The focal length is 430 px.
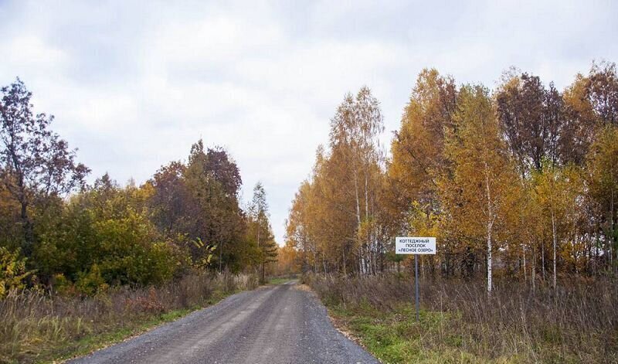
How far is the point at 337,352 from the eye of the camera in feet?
30.2

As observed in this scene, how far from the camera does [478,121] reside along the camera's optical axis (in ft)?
50.7

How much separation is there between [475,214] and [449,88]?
322 inches

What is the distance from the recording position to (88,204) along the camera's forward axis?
2344 cm

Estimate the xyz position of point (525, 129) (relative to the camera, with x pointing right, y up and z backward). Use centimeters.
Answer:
(1131, 274, -2234)

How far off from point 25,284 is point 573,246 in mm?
23168

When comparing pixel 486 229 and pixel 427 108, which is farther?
pixel 427 108

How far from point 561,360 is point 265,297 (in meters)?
19.7

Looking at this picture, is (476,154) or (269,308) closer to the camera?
(476,154)

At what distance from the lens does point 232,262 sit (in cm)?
4219

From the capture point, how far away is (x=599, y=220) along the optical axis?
65.1 ft

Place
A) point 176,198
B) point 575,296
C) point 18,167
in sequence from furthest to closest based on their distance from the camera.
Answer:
point 176,198 → point 18,167 → point 575,296

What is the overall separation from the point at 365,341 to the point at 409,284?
308 inches

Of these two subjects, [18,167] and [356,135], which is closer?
[18,167]

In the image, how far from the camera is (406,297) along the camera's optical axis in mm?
16297

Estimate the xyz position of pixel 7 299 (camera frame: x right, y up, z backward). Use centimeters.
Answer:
(-747, -291, -1059)

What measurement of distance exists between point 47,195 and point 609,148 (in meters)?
24.4

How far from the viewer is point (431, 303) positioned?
1429cm

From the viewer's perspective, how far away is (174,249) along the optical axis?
23875mm

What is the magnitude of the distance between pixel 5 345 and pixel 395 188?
60.4 feet

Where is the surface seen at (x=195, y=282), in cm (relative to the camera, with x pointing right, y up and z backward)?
(-603, -532, -2266)

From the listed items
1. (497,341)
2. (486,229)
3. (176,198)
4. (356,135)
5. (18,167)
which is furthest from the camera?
(176,198)

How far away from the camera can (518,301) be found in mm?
11484
